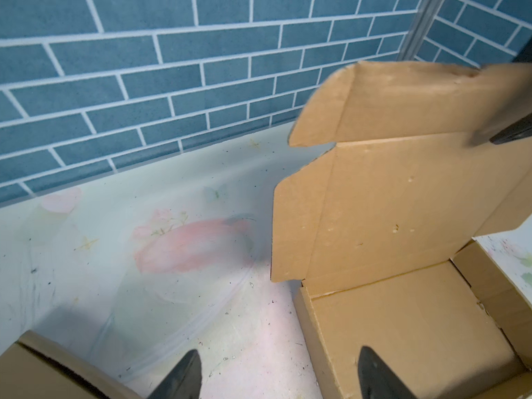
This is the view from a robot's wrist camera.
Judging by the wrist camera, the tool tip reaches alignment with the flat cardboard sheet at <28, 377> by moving down.
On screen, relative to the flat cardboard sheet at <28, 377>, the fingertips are higher.
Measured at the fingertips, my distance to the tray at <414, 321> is 30.7 centimetres.
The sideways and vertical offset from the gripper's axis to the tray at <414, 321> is 19.4 centimetres right and 16.9 centimetres down.
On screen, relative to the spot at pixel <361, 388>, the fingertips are higher.
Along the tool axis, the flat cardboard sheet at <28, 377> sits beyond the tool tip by 6.4 centimetres.
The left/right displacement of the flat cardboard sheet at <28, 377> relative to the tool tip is 21.5 centimetres left.
